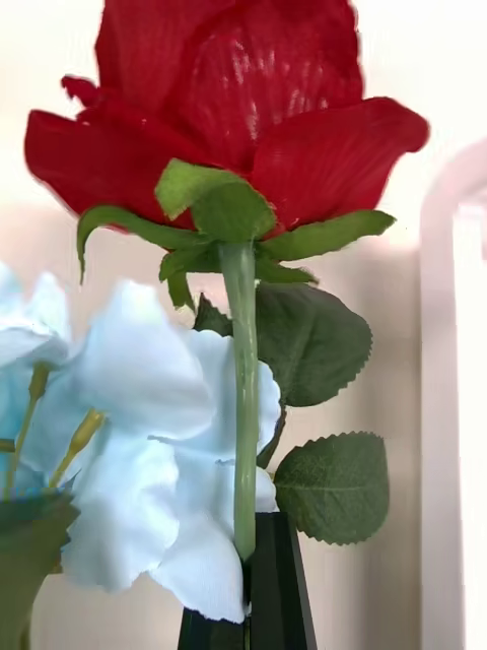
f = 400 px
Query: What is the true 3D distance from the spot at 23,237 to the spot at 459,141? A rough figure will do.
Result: 22 cm
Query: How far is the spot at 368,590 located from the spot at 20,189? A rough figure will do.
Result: 24 cm
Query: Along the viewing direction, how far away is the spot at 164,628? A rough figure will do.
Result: 16 cm
